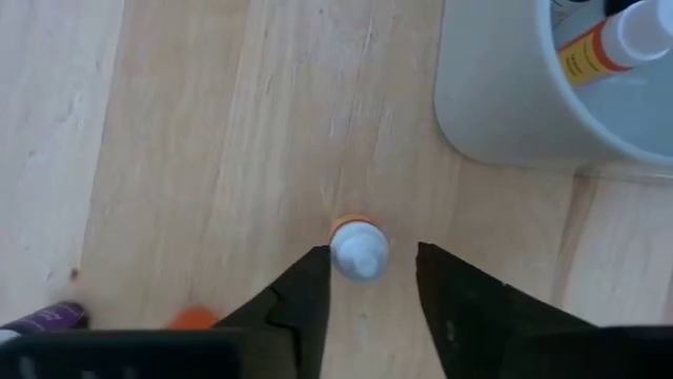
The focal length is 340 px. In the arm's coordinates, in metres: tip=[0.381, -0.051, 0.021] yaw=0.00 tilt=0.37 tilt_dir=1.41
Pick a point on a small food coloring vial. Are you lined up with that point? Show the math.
Small food coloring vial: at (359, 253)
Going straight down, the gripper lands at: (370, 252)
Offset right in the image ≈ -0.006 m
Offset up in the image ≈ 0.002 m
Image right, in the arm's axes = (cos(yaw), sin(yaw)) = (cos(0.00), sin(0.00)) = (1.000, 0.000)
Image up, in the arm's axes = (-sin(yaw), cos(yaw)) = (0.000, 1.000)
Move = offset right · image right + offset up · image up = -0.006 · (1.000, 0.000) + 0.002 · (0.000, 1.000) = (-0.006, 0.002) m
Goal = tip + move = (0.381, -0.051) + (-0.006, 0.002) = (0.375, -0.049) m
Distance to move = √((-0.006)² + 0.002²) = 0.006 m
Lined up (within 0.02 m)? 0.006 < 0.02, so yes
